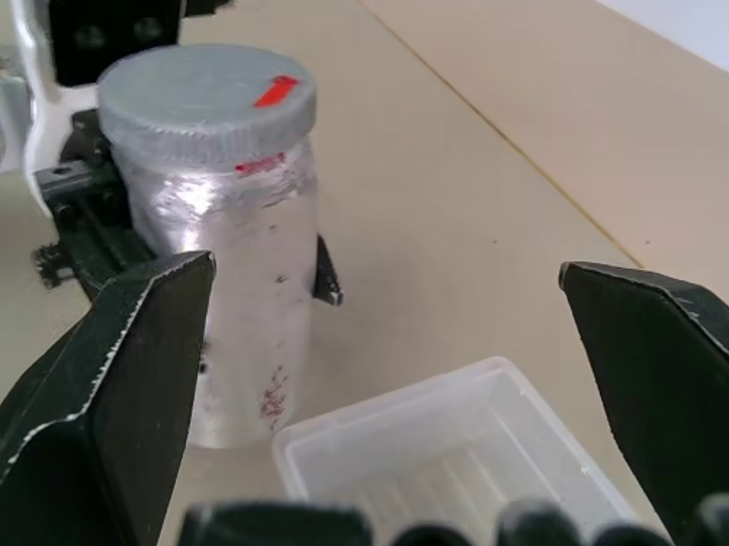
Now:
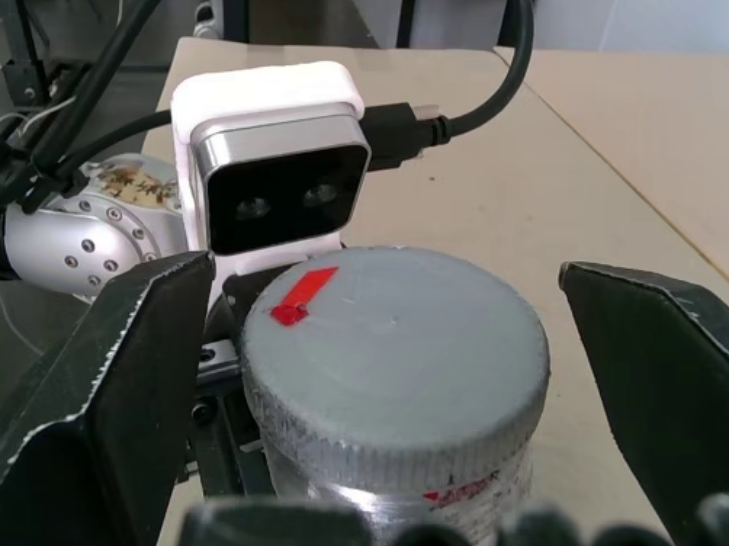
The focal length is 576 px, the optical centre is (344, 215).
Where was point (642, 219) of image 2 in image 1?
[455, 107]
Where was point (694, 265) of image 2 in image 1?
[495, 139]
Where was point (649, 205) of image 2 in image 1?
[462, 96]
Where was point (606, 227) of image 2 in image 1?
[425, 114]
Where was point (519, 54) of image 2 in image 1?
out of view
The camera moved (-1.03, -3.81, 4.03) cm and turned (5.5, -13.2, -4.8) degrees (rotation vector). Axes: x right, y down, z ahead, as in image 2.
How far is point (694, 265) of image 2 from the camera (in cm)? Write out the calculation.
Match in image 1: (495, 139)
Lens distortion: small
With the camera's turn undone = (495, 139) rotated by (-5.5, 13.2, 4.8) degrees = (651, 210)
Disparity in y = 210 - 265 = -55 px
Pixels from centre = 210 - 215 = -5 px
Depth = (focal length * move down - pixels from centre * move ahead) / disparity = (576 * (-3.81) - (-5) * 4.03) / (-55) = (-2194.56 - (-20.15)) / (-55) = -2174.41 / (-55) = 39.5 cm
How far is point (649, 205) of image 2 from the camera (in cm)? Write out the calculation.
Match in image 1: (462, 96)
Lens distortion: small
With the camera's turn undone = (462, 96) rotated by (-5.5, 13.2, 4.8) degrees = (615, 162)
Disparity in y = 162 - 205 = -43 px
Pixels from centre = 162 - 215 = -53 px
Depth = (focal length * move down - pixels from centre * move ahead) / disparity = (576 * (-3.81) - (-53) * 4.03) / (-43) = (-2194.56 - (-213.59)) / (-43) = -1980.97 / (-43) = 46.1 cm
